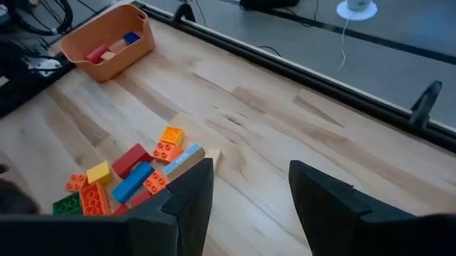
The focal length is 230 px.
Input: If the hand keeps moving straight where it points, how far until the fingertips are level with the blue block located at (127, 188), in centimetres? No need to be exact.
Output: 23 cm
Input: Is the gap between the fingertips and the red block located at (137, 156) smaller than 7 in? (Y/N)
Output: N
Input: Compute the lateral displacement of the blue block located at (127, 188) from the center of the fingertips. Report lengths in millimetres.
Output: Left by 186 mm
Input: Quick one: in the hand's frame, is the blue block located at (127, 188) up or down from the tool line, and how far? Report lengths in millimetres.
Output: Down by 171 mm
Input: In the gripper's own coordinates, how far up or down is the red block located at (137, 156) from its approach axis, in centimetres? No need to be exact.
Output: Down by 13 cm
